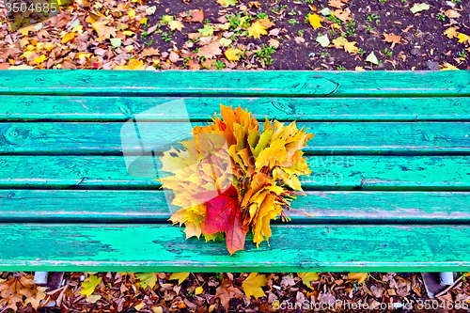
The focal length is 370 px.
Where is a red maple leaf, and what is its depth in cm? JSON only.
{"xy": [226, 219], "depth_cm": 68.1}
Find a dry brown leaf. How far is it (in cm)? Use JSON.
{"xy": [227, 292], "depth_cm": 100.4}
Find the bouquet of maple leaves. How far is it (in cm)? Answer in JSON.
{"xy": [235, 176], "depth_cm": 66.6}
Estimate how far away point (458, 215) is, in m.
0.762
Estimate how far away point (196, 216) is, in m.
0.701
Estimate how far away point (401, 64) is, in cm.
142.0
